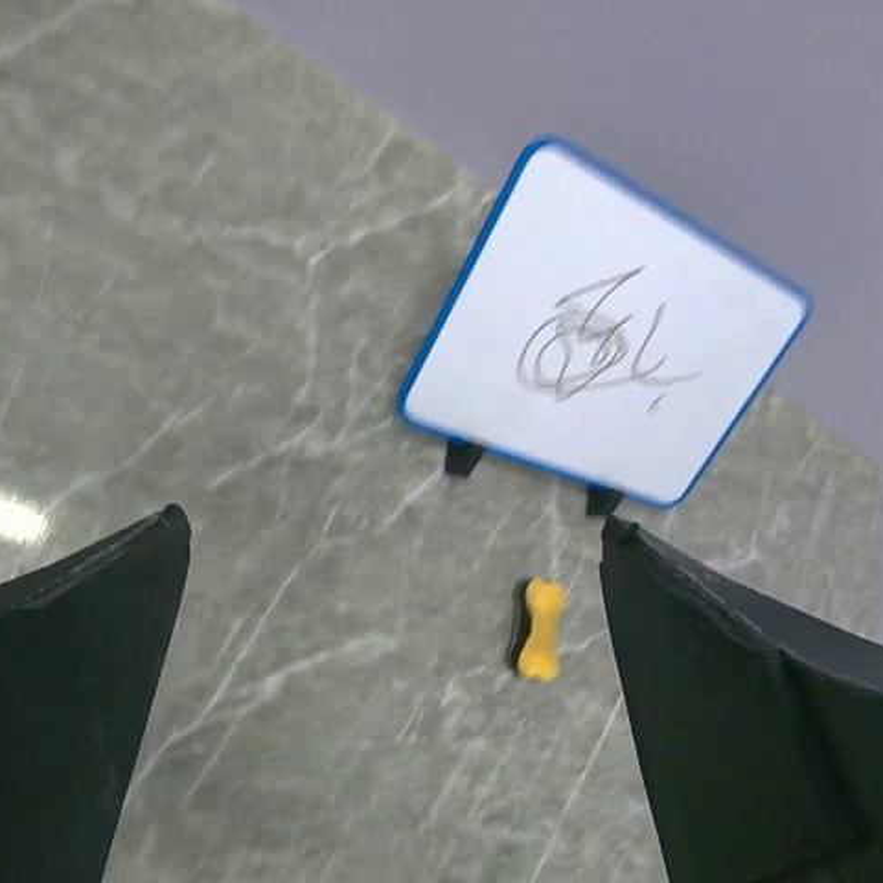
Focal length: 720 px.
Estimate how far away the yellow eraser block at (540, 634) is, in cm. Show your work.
True size ≈ 7.2 cm
Edge pixels: (537, 677), (545, 580)
Size in pixels = √((545 − 537)² + (677 − 580)²) = 97 px
Depth = focal length × true size ÷ size in pixels = 720 × 7.2 ÷ 97 = 53.4 cm
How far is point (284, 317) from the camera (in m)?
0.501
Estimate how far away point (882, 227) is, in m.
0.565
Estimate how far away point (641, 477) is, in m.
0.610
